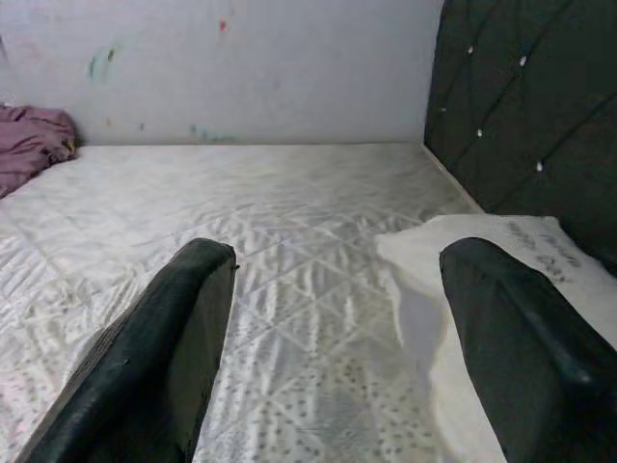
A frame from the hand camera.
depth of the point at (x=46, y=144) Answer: ~1250 millimeters
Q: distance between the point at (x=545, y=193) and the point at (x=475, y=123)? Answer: ~334 millimeters
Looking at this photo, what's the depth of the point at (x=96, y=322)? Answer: ~648 millimeters
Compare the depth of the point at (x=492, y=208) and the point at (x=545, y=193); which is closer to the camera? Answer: the point at (x=545, y=193)
